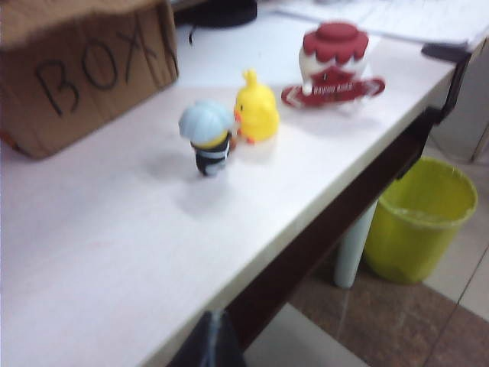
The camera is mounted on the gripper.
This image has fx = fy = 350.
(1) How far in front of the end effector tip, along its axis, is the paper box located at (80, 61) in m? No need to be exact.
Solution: 0.25 meters
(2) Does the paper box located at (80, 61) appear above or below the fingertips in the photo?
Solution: above
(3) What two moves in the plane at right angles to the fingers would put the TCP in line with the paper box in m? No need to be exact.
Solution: 0.14 meters left; 0.03 meters up
